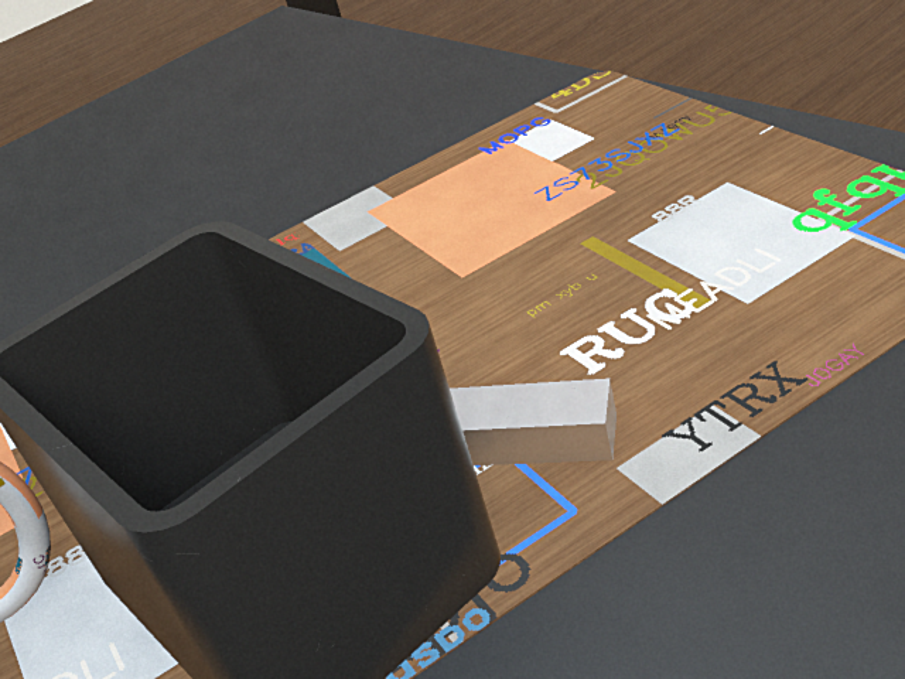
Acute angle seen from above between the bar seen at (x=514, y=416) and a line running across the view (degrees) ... 11
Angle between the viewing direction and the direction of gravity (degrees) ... 54
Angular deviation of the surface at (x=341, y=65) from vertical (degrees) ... 90
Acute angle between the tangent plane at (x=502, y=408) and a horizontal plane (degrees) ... 0
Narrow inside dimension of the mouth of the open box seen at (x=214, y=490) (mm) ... 87
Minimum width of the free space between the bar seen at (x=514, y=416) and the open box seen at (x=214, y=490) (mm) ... 5
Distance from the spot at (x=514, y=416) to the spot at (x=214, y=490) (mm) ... 144
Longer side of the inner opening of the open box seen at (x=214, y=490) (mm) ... 118
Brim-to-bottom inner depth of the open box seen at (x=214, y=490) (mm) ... 91
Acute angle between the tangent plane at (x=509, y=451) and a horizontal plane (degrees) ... 90
